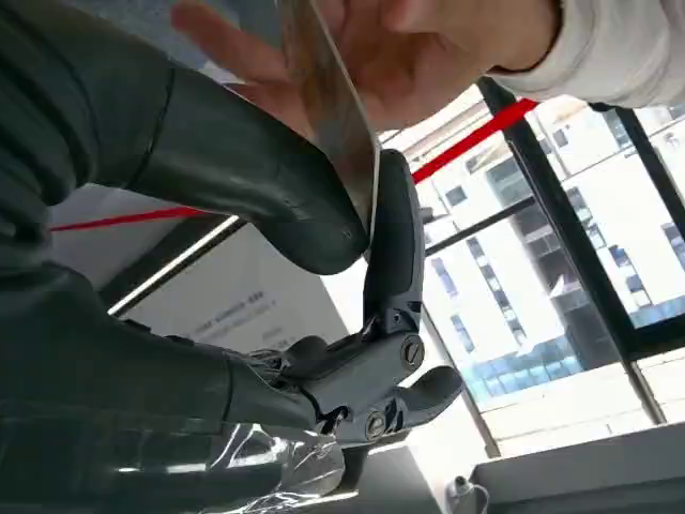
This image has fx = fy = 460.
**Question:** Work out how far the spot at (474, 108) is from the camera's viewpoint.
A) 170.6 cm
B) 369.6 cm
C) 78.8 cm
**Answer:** B) 369.6 cm

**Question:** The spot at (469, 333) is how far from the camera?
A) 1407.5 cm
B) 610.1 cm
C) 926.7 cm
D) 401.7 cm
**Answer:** D) 401.7 cm

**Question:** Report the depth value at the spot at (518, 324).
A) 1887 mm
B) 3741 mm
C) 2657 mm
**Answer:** B) 3741 mm

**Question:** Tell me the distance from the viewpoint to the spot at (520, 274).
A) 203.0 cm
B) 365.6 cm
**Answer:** B) 365.6 cm

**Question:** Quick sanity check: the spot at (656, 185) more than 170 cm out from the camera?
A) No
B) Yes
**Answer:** B) Yes

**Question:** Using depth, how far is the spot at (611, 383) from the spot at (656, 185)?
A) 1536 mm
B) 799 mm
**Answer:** A) 1536 mm

